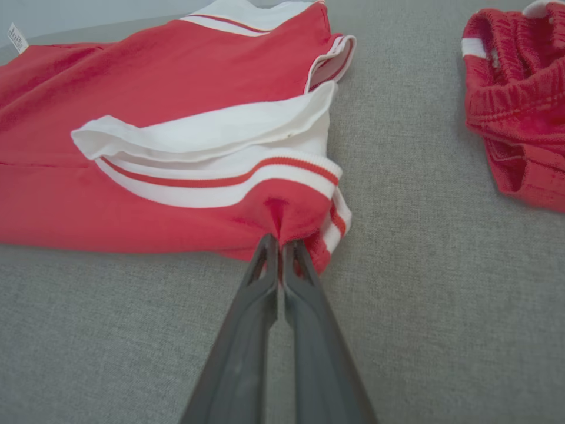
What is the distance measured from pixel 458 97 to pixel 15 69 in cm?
38.2

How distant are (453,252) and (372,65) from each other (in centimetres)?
15.0

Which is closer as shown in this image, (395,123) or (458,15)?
(395,123)

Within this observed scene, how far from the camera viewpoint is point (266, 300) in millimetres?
75

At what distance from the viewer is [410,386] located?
4.55 inches

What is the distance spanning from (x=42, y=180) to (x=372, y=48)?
260 mm

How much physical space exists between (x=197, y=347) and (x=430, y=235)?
0.124 metres

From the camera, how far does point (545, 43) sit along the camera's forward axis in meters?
0.150

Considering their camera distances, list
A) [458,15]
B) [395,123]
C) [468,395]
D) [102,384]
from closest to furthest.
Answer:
[468,395] < [102,384] < [395,123] < [458,15]

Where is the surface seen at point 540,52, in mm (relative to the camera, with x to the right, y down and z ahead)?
(145, -90, 153)

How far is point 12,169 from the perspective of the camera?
0.702 ft

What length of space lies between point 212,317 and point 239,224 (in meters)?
0.050

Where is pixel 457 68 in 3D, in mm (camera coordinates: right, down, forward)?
(120, -99, 194)

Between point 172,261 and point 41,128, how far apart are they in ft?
0.595

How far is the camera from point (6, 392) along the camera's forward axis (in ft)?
0.498

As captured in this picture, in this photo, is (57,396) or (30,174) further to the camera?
(30,174)

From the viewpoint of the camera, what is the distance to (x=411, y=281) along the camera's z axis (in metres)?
0.132

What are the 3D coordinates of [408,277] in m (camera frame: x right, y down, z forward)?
(0.058, 0.030, 0.133)

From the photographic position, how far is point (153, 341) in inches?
5.71

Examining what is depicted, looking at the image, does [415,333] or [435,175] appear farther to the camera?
[435,175]

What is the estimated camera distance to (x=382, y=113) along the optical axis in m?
0.183

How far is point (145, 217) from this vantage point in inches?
6.17

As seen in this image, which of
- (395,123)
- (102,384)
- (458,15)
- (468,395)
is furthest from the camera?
(458,15)
